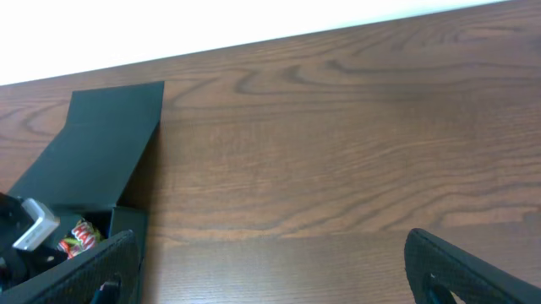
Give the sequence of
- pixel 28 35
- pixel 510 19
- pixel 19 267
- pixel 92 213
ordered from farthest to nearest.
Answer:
pixel 28 35
pixel 510 19
pixel 92 213
pixel 19 267

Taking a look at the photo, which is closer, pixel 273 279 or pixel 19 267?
pixel 19 267

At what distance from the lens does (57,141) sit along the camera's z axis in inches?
19.68

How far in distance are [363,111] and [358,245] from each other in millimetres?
203

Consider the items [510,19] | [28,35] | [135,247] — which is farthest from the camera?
[28,35]

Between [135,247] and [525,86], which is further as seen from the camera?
[525,86]

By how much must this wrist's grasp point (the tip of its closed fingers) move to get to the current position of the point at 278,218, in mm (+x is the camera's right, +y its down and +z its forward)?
(16, 67, 315)

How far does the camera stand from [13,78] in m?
0.61

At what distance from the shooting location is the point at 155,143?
484 mm

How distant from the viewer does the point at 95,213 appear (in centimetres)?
39.9

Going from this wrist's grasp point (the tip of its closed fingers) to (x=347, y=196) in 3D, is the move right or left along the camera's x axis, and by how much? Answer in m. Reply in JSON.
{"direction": "right", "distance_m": 0.116}

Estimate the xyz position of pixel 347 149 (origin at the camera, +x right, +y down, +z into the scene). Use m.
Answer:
(0.123, -0.001, 0.423)

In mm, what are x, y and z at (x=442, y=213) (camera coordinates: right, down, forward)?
(240, 87, 375)

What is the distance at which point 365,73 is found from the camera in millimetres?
456

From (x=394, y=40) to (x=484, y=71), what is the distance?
144mm

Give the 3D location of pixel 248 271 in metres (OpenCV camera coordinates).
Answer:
(-0.029, 0.175, 0.395)

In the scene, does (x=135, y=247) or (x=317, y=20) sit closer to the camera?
(x=135, y=247)

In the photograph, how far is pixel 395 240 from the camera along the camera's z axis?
37.5 centimetres

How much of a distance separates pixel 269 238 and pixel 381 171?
0.19 m

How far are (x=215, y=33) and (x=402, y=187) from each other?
1.367 feet

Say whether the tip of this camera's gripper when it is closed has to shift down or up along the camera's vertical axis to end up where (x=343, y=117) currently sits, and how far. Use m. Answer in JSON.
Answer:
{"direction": "up", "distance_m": 0.087}

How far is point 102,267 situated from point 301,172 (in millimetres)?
360

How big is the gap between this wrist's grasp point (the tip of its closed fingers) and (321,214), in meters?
0.32

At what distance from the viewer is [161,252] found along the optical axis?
0.42 metres

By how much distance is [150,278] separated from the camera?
416 mm

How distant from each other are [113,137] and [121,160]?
0.224 feet

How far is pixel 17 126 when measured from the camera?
547mm
